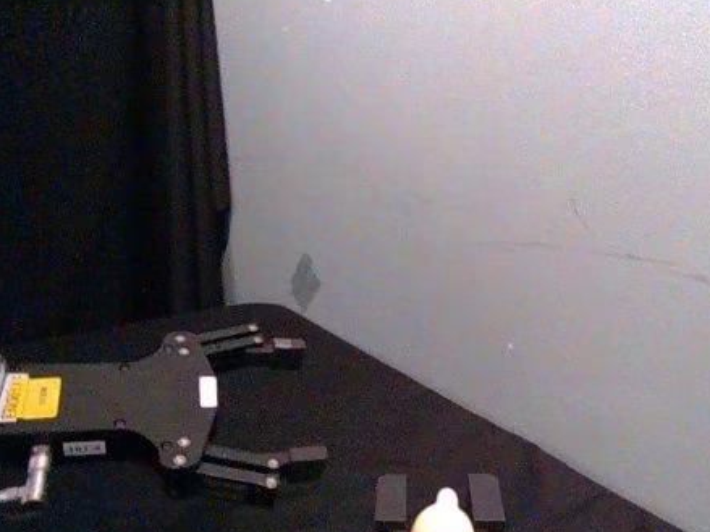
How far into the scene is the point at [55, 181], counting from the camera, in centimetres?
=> Maybe 86.7 cm.
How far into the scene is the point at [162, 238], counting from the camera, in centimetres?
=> Maybe 92.2 cm.
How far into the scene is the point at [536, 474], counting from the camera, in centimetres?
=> Maybe 47.2 cm.
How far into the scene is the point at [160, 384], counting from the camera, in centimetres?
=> Maybe 32.0 cm.
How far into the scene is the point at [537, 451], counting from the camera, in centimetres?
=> Maybe 50.1 cm.
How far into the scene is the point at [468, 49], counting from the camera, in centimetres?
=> Maybe 52.4 cm.
